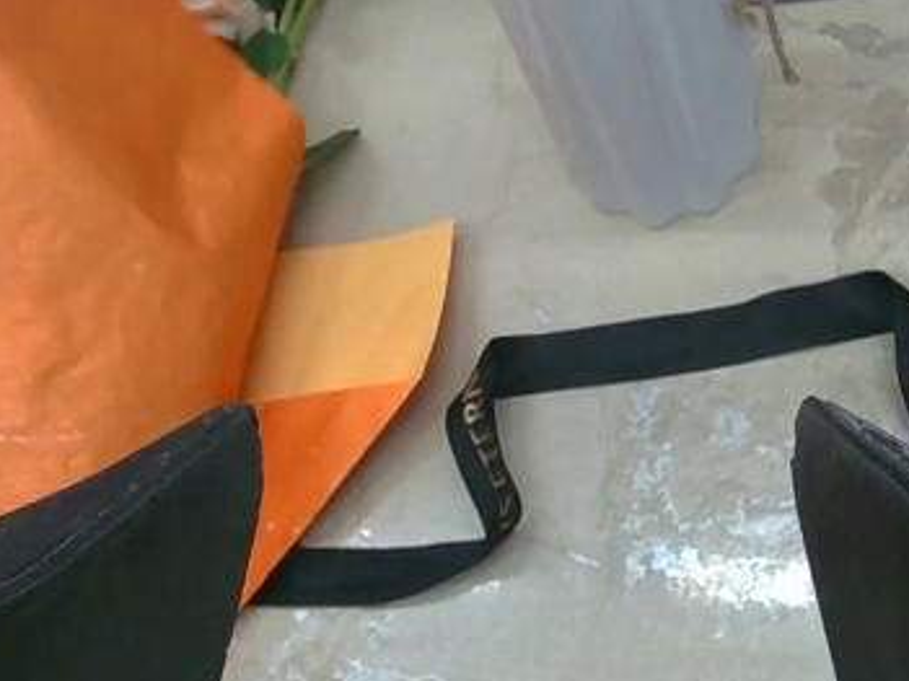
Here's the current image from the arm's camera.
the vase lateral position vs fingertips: Right 0.02 m.
